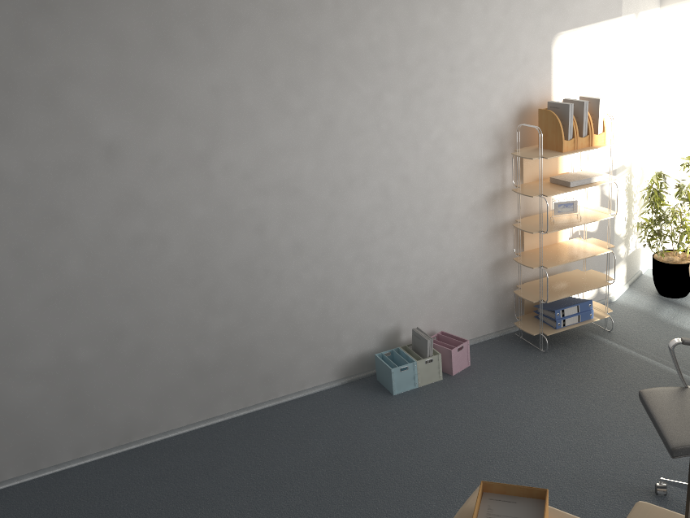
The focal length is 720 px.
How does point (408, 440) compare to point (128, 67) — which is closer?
point (128, 67)

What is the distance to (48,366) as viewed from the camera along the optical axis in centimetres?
408

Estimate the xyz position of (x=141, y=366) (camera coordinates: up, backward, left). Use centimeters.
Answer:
(-64, -430, 122)

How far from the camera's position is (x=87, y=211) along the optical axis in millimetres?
3929

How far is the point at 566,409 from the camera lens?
434 cm

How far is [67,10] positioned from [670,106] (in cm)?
450

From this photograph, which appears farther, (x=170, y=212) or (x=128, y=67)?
(x=170, y=212)

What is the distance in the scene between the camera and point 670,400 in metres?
3.36

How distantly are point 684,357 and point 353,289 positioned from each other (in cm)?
225

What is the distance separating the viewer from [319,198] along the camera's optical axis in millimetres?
4458

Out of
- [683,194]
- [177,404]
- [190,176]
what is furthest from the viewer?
[683,194]

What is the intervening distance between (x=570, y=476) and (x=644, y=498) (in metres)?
0.37

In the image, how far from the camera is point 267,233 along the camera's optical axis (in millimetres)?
4386

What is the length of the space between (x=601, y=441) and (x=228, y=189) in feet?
8.36

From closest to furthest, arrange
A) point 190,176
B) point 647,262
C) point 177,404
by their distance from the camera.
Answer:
point 190,176
point 177,404
point 647,262

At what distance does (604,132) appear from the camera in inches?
186

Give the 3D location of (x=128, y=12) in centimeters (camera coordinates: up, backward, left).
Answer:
(127, -373, 112)

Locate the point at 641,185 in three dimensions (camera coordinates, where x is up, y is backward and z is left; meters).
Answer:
(0.60, -5.85, -2.41)

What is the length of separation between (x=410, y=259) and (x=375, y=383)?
0.86 metres

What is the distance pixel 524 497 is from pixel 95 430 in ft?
9.21

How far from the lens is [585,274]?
5275 mm

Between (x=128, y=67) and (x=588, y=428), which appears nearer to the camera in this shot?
(x=128, y=67)

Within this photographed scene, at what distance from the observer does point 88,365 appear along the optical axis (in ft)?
13.7
